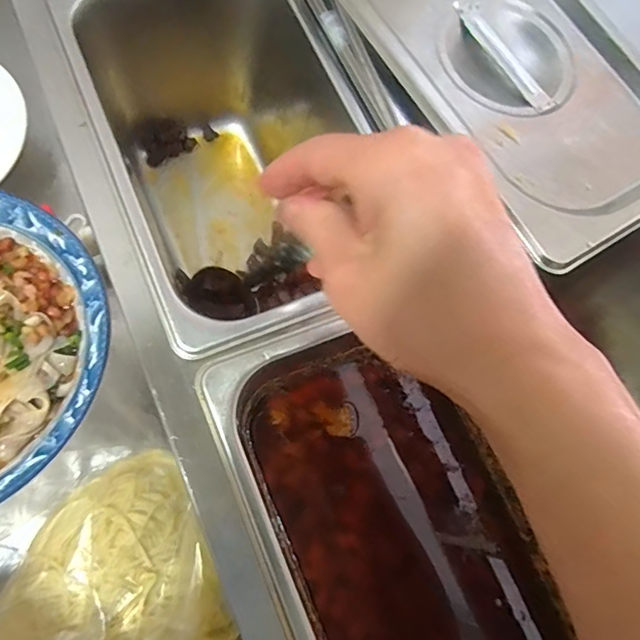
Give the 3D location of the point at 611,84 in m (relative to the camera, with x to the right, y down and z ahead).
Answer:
(0.177, -0.144, 0.342)

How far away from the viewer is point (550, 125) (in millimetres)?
328

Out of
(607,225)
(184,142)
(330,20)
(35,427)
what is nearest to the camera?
(35,427)

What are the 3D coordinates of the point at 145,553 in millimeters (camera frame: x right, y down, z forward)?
(-131, 174, 375)

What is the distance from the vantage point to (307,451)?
12.15 inches

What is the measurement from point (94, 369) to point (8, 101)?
45.1 cm

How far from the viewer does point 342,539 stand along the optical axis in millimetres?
296

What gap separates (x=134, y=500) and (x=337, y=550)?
0.180 m

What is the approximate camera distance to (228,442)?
0.826 feet

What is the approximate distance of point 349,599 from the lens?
0.966 ft

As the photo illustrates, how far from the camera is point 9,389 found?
25.1 cm

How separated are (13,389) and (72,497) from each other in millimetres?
188

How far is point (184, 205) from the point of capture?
0.447 metres

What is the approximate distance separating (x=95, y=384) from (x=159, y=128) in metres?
0.284

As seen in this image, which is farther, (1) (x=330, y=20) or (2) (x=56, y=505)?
(2) (x=56, y=505)

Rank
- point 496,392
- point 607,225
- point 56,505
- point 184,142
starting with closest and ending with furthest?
point 496,392, point 607,225, point 56,505, point 184,142

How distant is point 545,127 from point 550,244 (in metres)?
0.082

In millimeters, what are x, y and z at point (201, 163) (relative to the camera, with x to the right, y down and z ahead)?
(-108, -140, 461)

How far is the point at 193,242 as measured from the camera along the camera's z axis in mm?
436

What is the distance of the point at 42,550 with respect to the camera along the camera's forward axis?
37.8cm

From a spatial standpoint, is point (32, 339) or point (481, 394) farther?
point (32, 339)

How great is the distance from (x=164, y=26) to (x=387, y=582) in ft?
1.360

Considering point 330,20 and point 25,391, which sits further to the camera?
point 330,20
